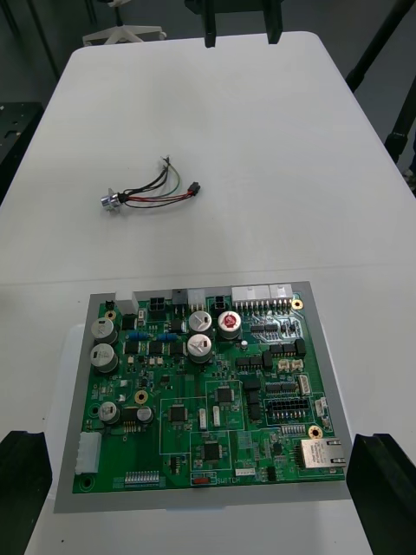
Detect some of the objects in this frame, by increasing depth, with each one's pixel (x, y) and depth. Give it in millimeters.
gray rectangular plate: [67, 501], 214 mm
green circuit board: [217, 392], 248 mm
wire harness with connector: [133, 198], 581 mm

